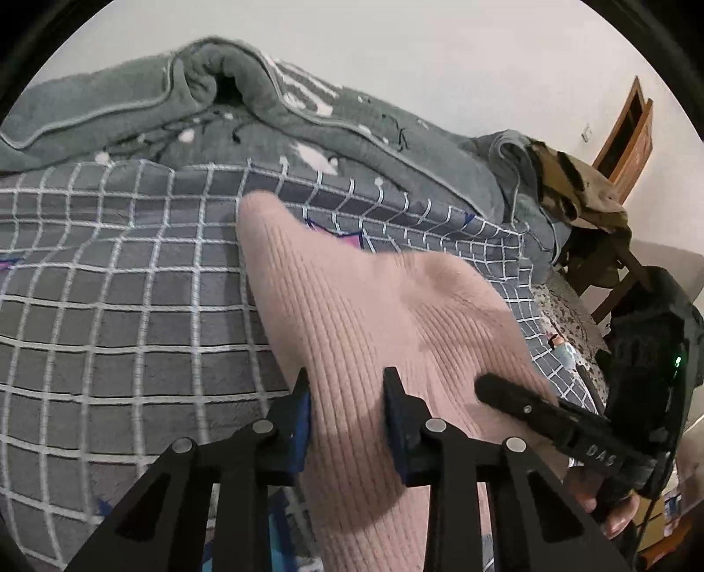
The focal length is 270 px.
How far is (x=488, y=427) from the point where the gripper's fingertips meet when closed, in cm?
9.5

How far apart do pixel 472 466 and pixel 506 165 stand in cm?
64.8

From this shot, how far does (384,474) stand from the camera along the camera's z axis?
94 millimetres

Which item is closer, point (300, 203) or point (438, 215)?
point (300, 203)

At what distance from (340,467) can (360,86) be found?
768mm

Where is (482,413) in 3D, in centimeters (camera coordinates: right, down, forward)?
(8.4, 6.7, 14.6)

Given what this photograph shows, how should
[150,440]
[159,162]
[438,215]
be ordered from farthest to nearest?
[438,215] → [159,162] → [150,440]

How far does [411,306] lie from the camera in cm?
20.3

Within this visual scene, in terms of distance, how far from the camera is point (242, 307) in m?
0.210

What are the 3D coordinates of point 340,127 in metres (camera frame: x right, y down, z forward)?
(-0.011, -0.244, 0.312)

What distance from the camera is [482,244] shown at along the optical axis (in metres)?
0.492

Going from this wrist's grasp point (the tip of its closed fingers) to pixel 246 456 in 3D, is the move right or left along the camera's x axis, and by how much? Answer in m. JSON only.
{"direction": "left", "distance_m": 0.029}

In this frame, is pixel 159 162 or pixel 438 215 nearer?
pixel 159 162

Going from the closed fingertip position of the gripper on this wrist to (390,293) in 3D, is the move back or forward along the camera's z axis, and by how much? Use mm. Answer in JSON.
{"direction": "forward", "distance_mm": 74}

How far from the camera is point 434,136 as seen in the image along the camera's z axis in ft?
1.564

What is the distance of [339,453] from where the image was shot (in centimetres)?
9.6

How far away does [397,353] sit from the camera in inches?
5.84

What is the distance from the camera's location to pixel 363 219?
1.210ft

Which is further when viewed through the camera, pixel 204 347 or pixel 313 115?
pixel 313 115

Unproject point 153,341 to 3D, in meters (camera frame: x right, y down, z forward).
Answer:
(-0.137, 0.025, 0.155)

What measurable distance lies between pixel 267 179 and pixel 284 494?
297 mm

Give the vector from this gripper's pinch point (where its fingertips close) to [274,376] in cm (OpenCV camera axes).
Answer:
(-5.2, 1.5, 5.3)

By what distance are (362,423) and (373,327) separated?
6.1 centimetres

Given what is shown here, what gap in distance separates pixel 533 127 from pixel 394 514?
1.259m

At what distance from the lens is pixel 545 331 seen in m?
0.453

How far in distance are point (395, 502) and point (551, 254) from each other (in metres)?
0.712

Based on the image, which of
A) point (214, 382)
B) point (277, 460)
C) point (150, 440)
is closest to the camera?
point (277, 460)
